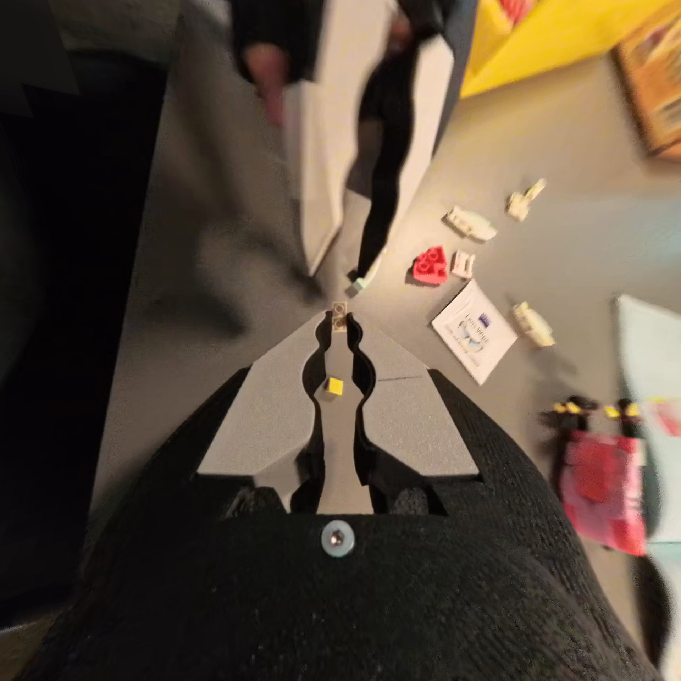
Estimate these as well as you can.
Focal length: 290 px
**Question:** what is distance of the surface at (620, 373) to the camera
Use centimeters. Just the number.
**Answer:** 24.0

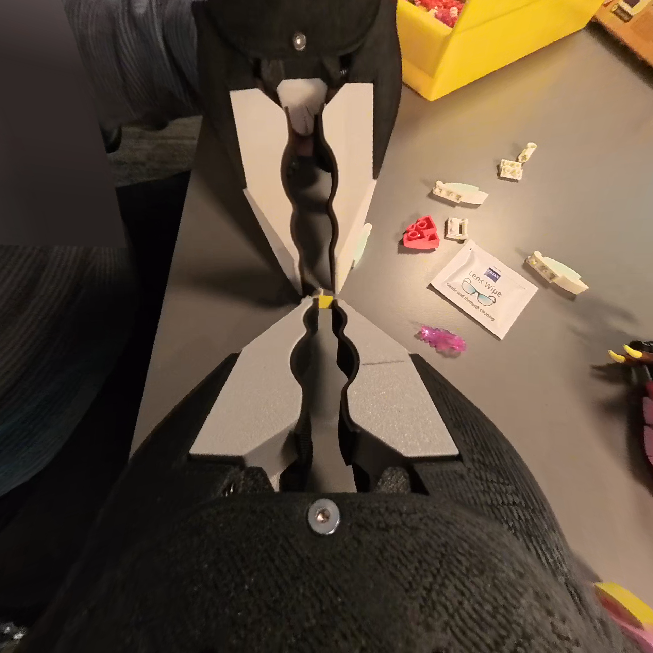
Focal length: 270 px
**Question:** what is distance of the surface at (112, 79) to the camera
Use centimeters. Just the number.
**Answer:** 20.1

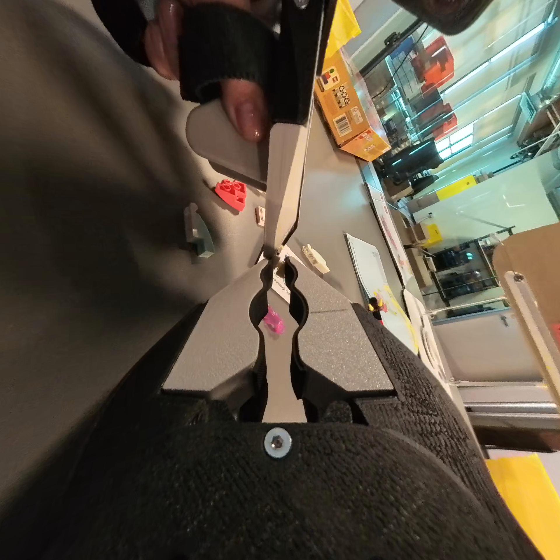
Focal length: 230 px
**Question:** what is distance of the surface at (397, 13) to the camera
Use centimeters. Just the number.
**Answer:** 238.1

